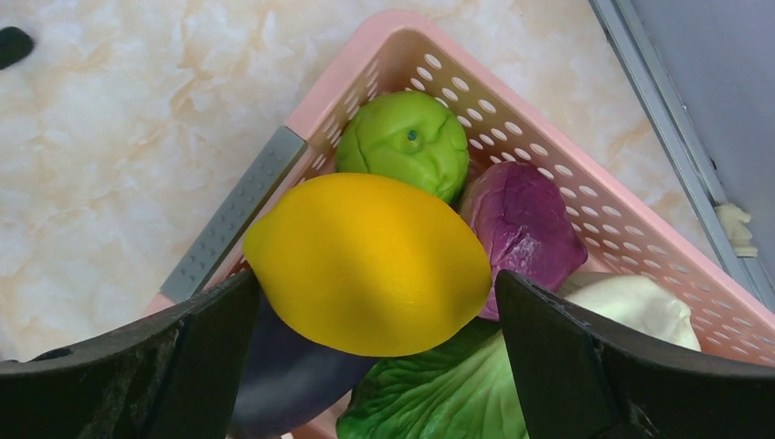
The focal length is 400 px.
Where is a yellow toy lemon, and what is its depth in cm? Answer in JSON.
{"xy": [366, 256], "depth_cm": 11.7}
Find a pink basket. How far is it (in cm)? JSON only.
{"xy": [399, 55], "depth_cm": 16.5}
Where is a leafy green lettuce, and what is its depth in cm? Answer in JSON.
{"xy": [437, 393], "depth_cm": 17.6}
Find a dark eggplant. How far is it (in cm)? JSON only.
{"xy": [300, 375], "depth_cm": 16.7}
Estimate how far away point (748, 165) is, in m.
0.262
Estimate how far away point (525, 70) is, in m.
0.238
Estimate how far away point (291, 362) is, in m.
0.165
